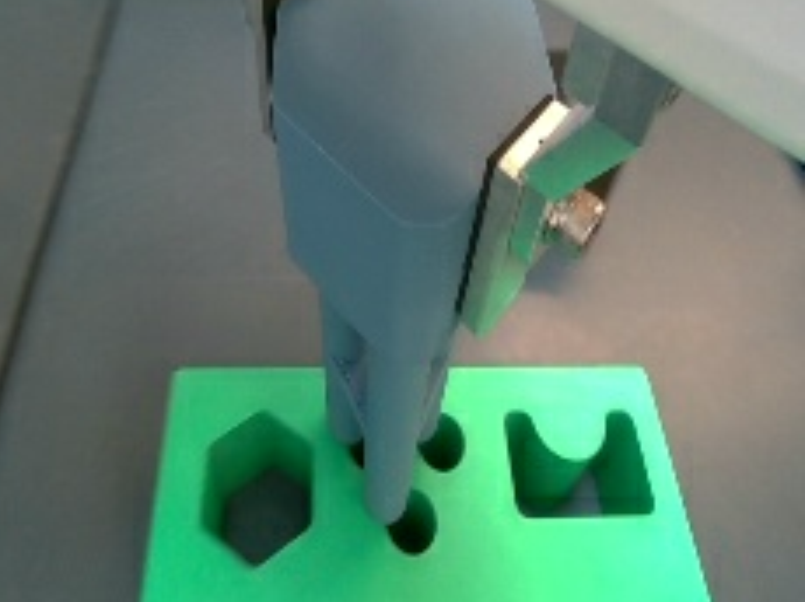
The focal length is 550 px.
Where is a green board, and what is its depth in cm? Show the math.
Pixel: (540, 561)
Edges: (148, 558), (694, 558)
Apparent span = 694 - 148 = 546 px
Real span: about 22.7 cm
Depth = focal length * real span / apparent span = 550 * 22.7 / 546 = 22.9 cm
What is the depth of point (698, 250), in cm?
36.5
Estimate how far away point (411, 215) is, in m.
0.119
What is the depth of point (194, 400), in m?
0.256
